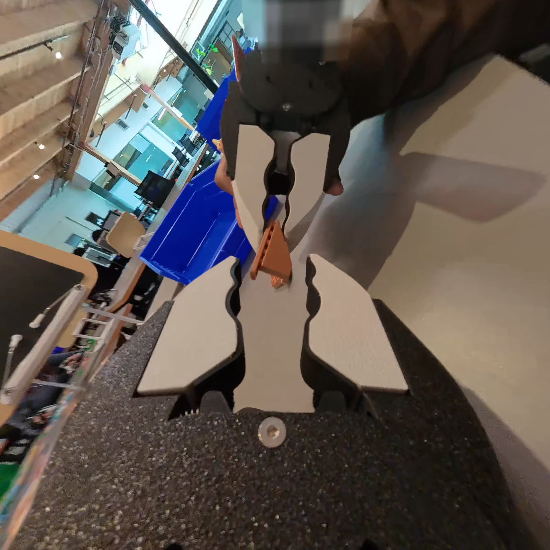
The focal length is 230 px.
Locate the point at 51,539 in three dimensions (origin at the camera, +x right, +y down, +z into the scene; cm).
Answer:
(-3.6, 4.3, 3.7)

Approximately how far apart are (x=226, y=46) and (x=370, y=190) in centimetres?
689.1

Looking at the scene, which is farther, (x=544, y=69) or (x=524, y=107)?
(x=544, y=69)

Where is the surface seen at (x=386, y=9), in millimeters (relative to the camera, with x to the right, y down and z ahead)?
(99, -236, 205)

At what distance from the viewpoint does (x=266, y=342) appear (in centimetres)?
24.3

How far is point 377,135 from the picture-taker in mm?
286

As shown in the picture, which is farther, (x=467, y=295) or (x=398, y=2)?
(x=398, y=2)

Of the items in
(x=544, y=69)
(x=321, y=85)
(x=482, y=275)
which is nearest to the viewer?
(x=482, y=275)

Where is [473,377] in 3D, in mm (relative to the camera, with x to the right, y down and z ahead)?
(103, 54, 120)

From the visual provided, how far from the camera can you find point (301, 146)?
164 mm

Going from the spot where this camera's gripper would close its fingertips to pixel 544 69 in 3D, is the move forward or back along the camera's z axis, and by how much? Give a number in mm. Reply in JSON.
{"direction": "forward", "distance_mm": 54}

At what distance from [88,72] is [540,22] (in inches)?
294.89

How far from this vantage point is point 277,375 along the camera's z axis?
212 millimetres

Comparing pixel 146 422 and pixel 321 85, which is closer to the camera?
pixel 146 422

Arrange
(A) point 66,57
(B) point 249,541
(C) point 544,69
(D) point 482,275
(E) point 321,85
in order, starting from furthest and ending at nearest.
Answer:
(A) point 66,57, (C) point 544,69, (E) point 321,85, (D) point 482,275, (B) point 249,541

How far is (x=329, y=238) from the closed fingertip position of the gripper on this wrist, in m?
0.129

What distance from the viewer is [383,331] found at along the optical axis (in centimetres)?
7.9

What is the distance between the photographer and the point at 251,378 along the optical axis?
0.763 feet

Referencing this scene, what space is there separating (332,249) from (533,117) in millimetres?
169

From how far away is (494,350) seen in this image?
119mm

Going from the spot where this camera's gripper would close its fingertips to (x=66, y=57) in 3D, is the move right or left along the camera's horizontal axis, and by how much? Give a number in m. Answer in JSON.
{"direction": "left", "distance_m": 4.112}

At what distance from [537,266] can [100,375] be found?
0.201 meters

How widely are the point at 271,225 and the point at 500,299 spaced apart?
0.141 metres

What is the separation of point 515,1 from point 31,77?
6.814 metres

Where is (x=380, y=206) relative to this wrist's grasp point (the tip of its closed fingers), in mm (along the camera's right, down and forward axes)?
(103, -57, 80)

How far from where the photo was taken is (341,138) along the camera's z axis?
6.46 inches

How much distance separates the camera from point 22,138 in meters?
4.536
